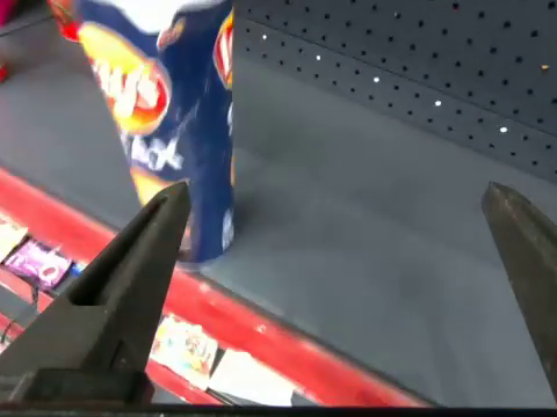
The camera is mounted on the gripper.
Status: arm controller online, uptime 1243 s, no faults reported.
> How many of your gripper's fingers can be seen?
Two
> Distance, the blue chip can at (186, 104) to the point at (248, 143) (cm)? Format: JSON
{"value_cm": 23.7}
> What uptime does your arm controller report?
1243 s
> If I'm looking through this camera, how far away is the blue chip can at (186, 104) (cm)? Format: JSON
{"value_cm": 16.5}
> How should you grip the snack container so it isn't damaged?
Gently, around its sides
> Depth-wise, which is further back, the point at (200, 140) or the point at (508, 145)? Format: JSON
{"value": "point at (508, 145)"}
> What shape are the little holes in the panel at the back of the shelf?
Round
